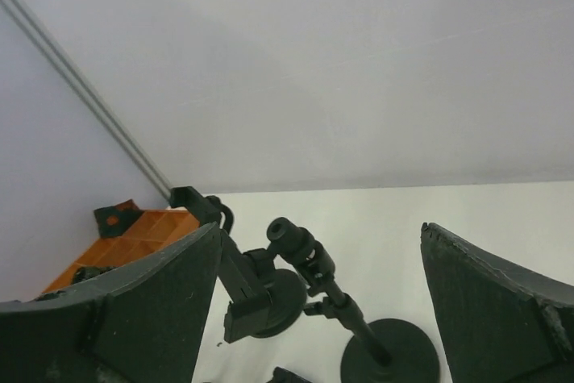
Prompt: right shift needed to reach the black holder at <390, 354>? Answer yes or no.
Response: yes

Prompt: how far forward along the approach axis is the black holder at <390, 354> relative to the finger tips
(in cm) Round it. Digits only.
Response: 2

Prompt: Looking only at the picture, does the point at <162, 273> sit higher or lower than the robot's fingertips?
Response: lower

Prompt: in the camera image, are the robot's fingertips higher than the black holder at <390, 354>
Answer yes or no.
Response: yes

